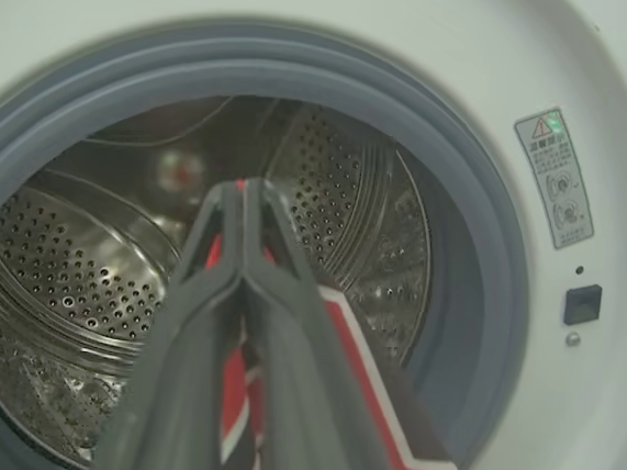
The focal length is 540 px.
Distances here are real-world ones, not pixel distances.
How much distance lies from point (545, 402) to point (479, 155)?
174 mm

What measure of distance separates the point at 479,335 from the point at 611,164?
0.12 m

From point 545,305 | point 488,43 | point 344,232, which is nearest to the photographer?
point 488,43

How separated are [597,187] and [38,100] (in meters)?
0.29

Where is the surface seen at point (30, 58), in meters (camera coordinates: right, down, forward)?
(-0.118, -0.073, 0.208)

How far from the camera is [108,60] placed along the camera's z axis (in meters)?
0.22

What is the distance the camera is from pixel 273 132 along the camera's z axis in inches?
25.67

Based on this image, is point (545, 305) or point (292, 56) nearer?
point (292, 56)

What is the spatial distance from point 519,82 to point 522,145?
3.4cm

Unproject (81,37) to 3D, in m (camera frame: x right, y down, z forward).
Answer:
(-0.097, -0.082, 0.210)

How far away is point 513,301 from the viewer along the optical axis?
0.33m

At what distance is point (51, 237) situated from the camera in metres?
0.62

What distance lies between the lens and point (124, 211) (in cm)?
62.5

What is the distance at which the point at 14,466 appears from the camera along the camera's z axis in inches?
12.75

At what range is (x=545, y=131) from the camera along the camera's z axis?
293 millimetres

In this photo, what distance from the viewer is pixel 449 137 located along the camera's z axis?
277mm

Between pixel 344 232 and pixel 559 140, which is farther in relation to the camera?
pixel 344 232

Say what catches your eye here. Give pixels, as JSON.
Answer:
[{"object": "steel drum", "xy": [69, 280]}]
